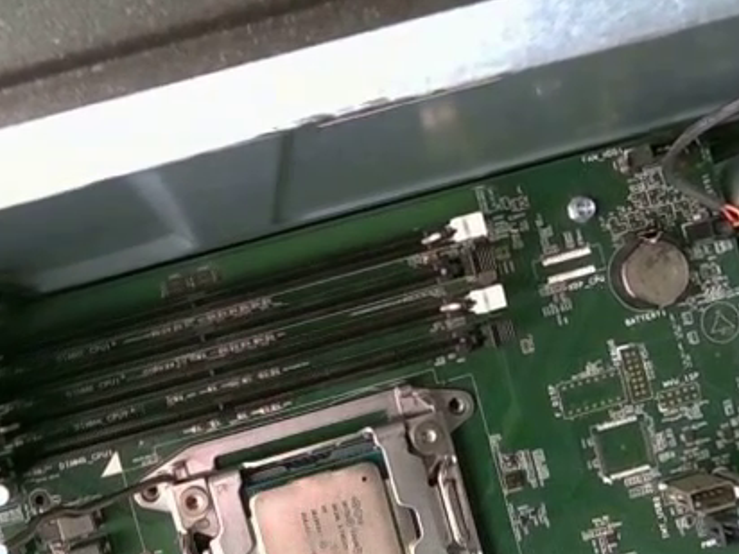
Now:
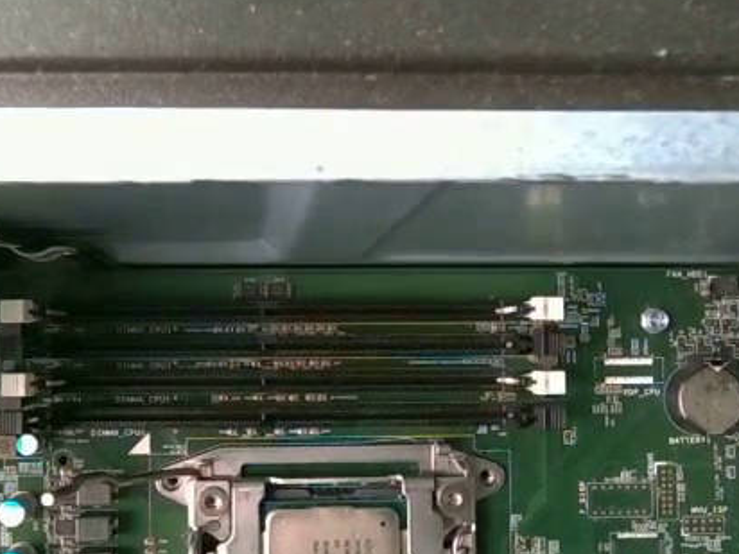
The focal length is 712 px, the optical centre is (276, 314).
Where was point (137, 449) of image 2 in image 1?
[108, 470]
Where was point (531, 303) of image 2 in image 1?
[452, 226]
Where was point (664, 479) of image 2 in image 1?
[630, 362]
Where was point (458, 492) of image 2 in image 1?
[430, 428]
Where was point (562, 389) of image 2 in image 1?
[503, 302]
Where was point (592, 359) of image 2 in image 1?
[530, 263]
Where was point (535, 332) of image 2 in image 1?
[465, 253]
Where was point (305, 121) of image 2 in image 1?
[42, 129]
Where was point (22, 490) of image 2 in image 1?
[8, 539]
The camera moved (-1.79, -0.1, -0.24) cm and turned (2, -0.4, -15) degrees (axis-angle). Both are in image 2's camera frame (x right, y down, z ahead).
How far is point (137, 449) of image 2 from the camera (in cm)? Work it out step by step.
Same point in image 1: (108, 470)
Lens distortion: small
Corrected for the turn = (108, 470) rotated by (-2, 0.4, 15) degrees = (74, 447)
Shift in x = 74 - 137 = -63 px
Pixels from centre = 74 - 276 = -202 px
Depth = (focal length * move right - pixels from centre * move ahead) / shift = (712 * (-1.79) - (-202) * (-0.24)) / (-63) = (-1274.48 - 48.48) / (-63) = -1322.96 / (-63) = 21.0 cm
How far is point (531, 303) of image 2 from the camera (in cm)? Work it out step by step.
Same point in image 1: (452, 226)
Lens distortion: small
Corrected for the turn = (452, 226) rotated by (-2, 0.4, 15) degrees = (470, 300)
Shift in x = 470 - 531 = -61 px
Pixels from centre = 470 - 276 = 194 px
Depth = (focal length * move right - pixels from centre * move ahead) / shift = (712 * (-1.79) - 194 * (-0.24)) / (-61) = (-1274.48 - (-46.56)) / (-61) = -1227.92 / (-61) = 20.1 cm
